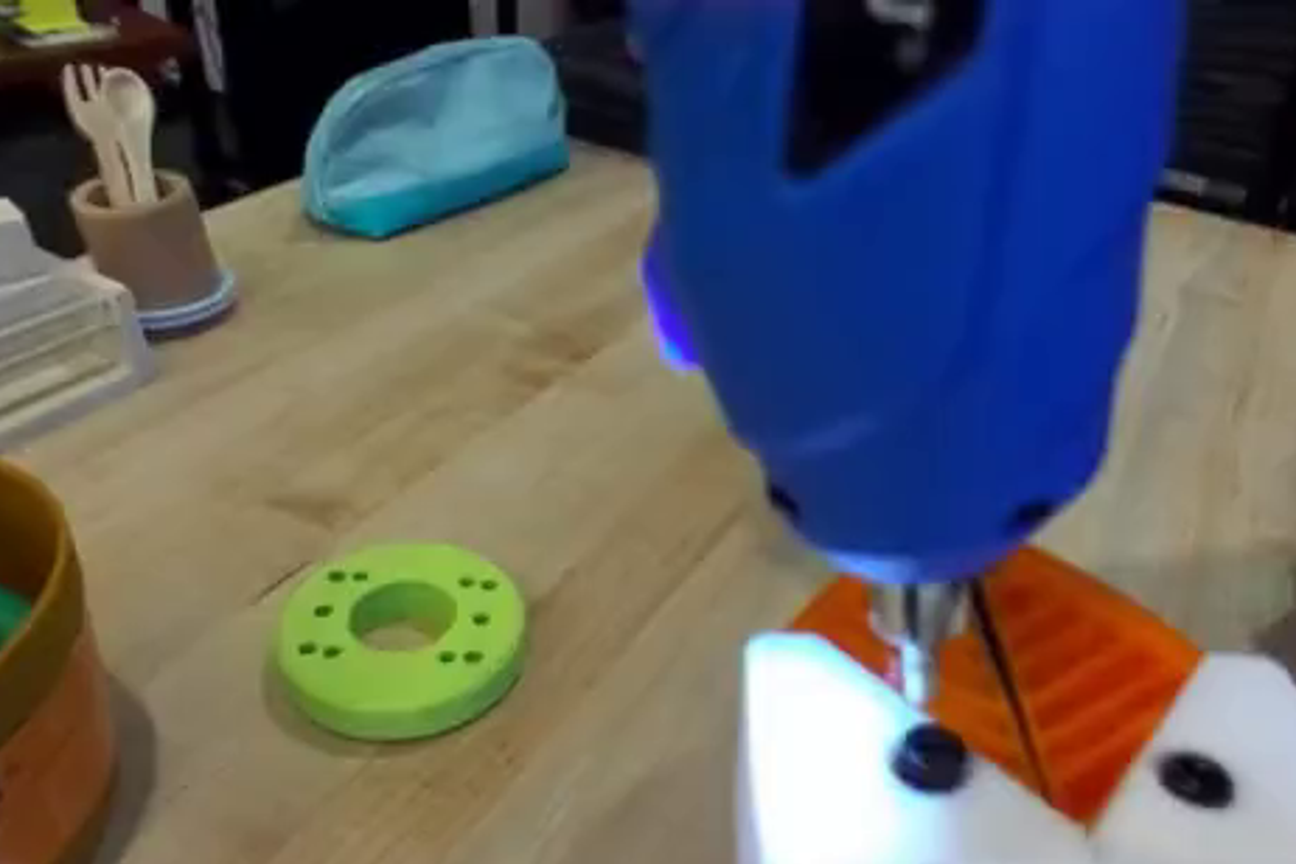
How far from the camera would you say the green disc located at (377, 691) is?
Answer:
Its depth is about 34 centimeters.
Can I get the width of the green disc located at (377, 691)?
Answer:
Roughly 8 centimeters.
